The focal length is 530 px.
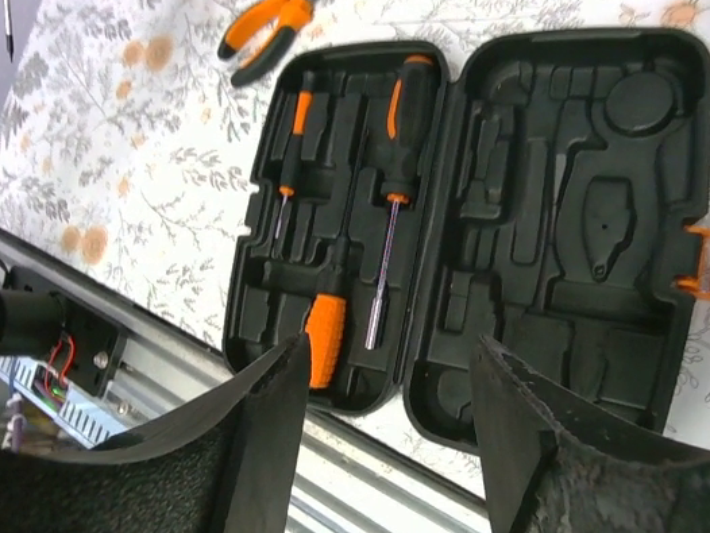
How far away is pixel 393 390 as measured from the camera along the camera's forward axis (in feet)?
1.09

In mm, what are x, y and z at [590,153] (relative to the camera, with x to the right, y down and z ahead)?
(141, -68, 307)

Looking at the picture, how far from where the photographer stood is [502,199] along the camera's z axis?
31.9cm

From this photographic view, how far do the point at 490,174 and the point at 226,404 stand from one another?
26.4cm

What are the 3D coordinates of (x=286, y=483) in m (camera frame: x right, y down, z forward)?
(-0.015, 0.049, 0.118)

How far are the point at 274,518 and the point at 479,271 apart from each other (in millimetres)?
246

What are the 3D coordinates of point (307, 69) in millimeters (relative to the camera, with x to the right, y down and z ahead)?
(-36, -150, 409)

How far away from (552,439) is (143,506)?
5.4 cm

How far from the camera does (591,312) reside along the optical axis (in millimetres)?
295

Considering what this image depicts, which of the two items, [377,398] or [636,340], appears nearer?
[636,340]

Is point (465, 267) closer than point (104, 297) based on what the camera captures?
Yes

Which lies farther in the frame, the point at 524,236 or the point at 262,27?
the point at 262,27

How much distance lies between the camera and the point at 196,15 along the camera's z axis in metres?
0.52

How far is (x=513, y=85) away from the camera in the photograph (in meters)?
0.34

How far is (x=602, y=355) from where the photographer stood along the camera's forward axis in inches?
10.84

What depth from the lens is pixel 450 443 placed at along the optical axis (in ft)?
1.00

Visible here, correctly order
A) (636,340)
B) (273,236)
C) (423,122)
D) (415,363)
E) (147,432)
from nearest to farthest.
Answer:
(147,432) → (636,340) → (415,363) → (423,122) → (273,236)

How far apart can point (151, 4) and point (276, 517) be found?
586 millimetres

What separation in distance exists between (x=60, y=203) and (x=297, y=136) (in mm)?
327

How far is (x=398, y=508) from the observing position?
1.128 feet

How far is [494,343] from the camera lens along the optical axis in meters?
0.13

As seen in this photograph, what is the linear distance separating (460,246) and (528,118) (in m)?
0.09

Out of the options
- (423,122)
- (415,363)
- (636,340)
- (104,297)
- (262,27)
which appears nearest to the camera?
(636,340)
